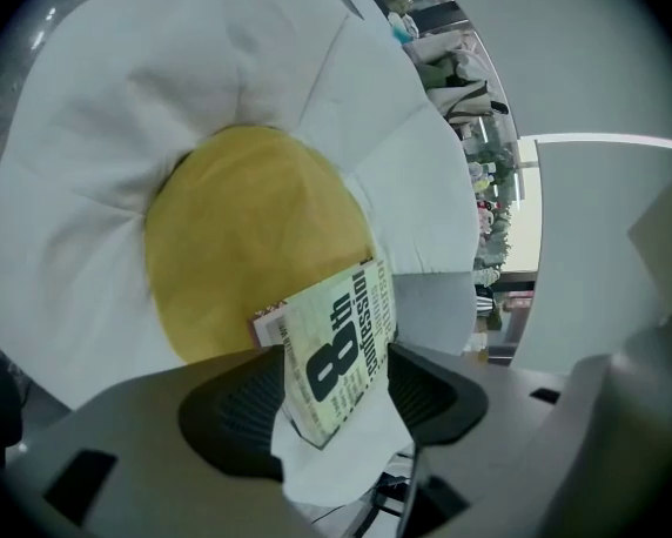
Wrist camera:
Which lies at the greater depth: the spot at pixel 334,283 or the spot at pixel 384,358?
the spot at pixel 384,358
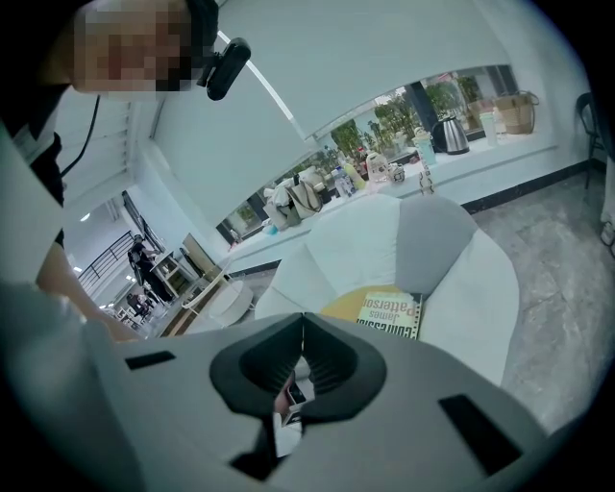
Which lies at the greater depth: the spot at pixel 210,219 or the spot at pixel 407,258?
the spot at pixel 210,219
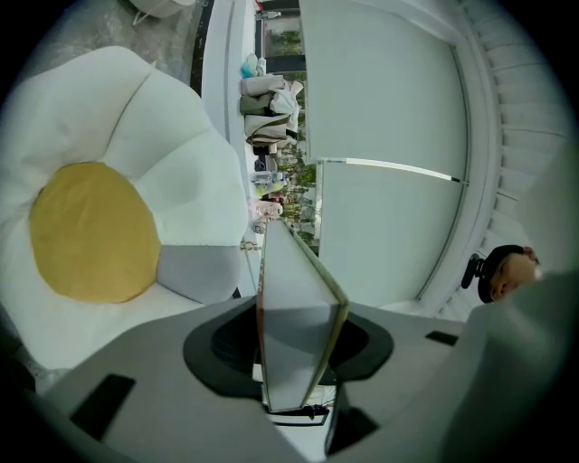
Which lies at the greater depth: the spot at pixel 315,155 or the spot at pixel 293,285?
the spot at pixel 315,155
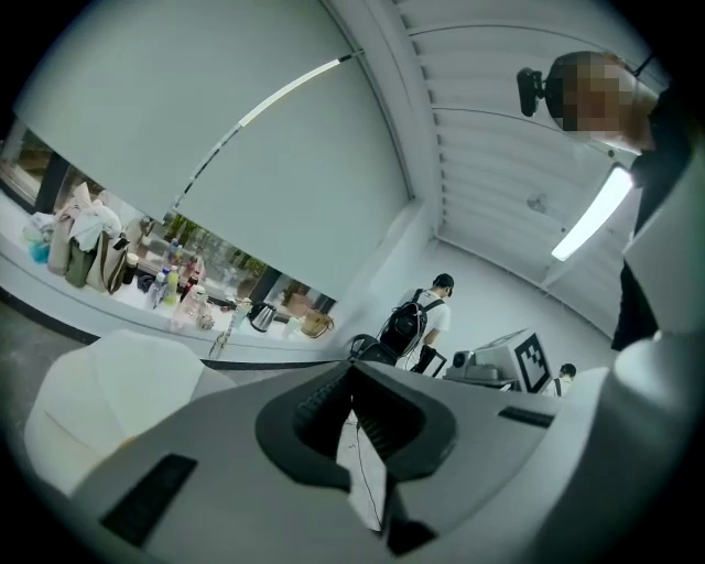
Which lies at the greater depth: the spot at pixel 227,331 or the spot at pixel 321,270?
the spot at pixel 321,270
